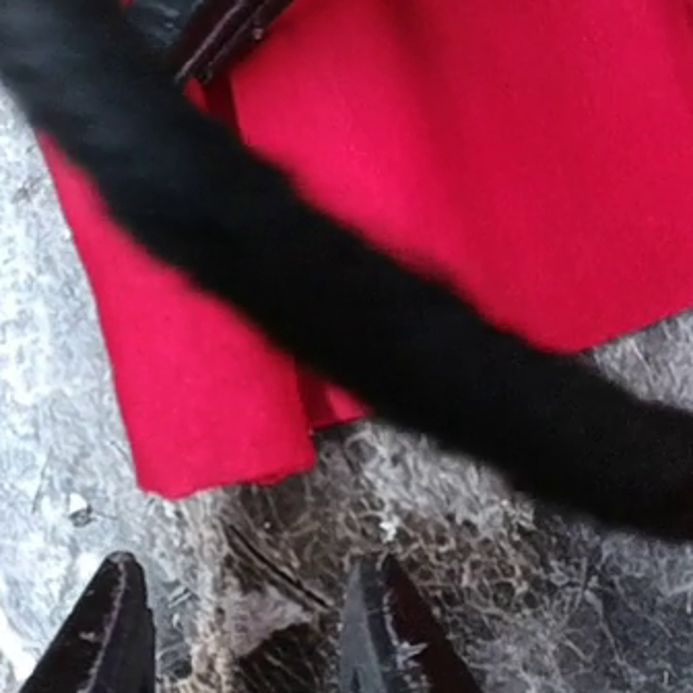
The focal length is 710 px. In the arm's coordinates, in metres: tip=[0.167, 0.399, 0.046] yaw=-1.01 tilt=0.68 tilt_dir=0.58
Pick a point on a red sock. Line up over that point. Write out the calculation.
Red sock: at (564, 114)
Going straight down, the gripper lands at: (256, 538)
Offset right in the picture ≈ 0.054 m
Offset up in the picture ≈ 0.073 m
Picture right, in the arm's axes = (cos(yaw), sin(yaw)) = (cos(-1.01), sin(-1.01)) = (0.532, -0.847)
Picture up, in the arm's axes = (-sin(yaw), cos(yaw)) = (0.847, 0.532)
Move = offset right * picture right + offset up * picture up = 0.054 * (0.532, -0.847) + 0.073 * (0.847, 0.532) = (0.091, -0.007) m
Goal = tip + move = (0.167, 0.399) + (0.091, -0.007) = (0.258, 0.392) m
Distance to move = sqrt(0.091^2 + (-0.007)^2) = 0.091 m
Lined up to begin with (within 0.02 m)? 0.091 >= 0.02, so no
